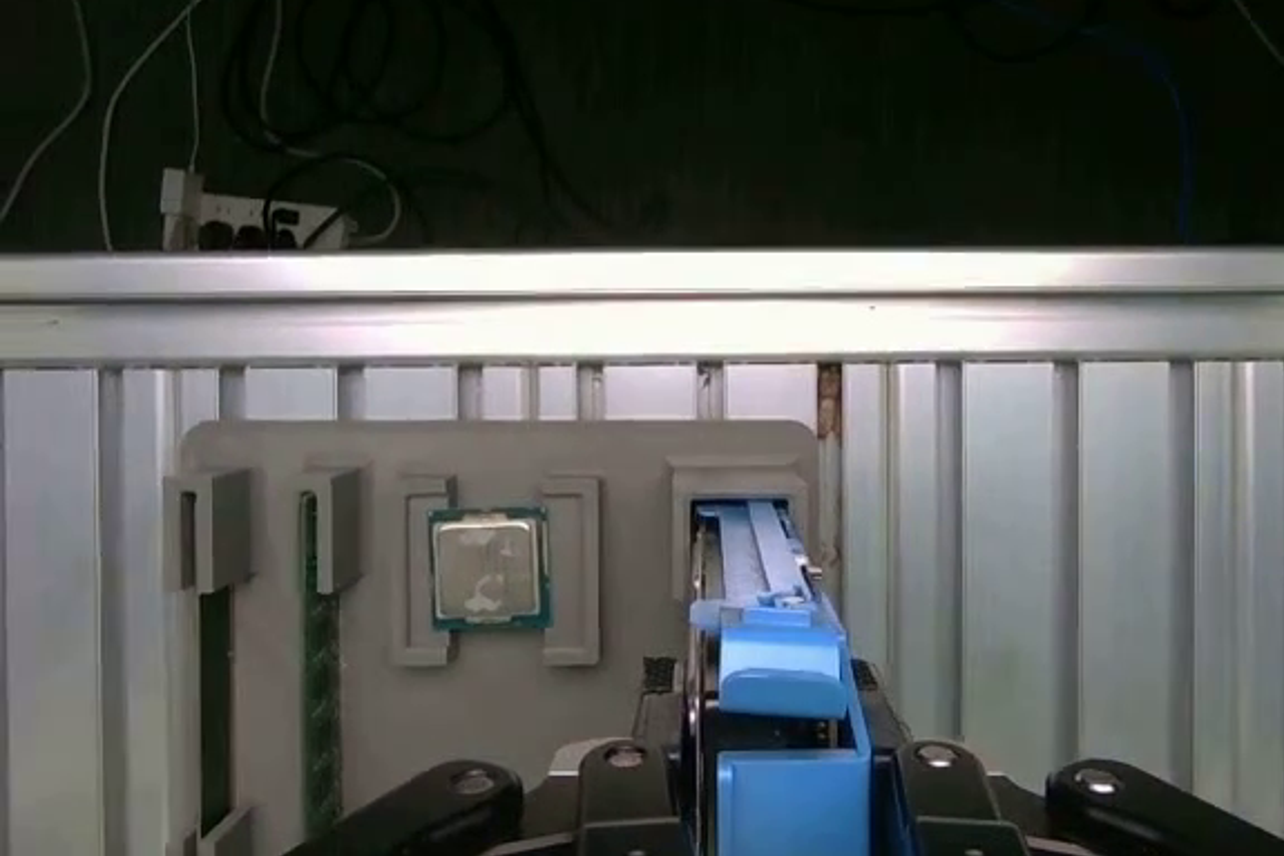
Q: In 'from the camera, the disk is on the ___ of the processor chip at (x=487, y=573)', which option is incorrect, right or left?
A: Left.
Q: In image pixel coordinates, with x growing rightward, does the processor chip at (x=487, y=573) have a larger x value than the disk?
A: No.
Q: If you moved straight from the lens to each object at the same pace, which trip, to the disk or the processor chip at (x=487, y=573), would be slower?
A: The processor chip.
